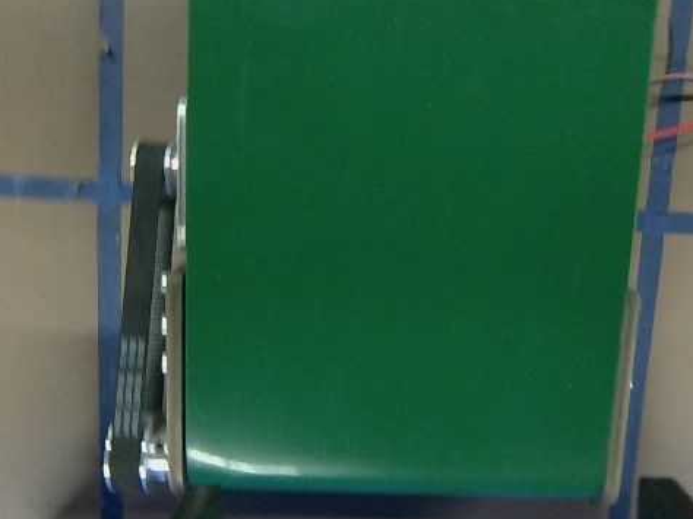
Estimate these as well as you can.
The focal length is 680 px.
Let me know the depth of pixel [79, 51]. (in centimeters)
~29 centimeters
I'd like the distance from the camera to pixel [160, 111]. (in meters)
~0.29 meters
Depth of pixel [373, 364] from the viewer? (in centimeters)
~23 centimeters
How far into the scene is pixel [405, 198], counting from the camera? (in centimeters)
~22 centimeters
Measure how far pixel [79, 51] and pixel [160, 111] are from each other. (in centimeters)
~4 centimeters
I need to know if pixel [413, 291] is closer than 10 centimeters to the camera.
nope
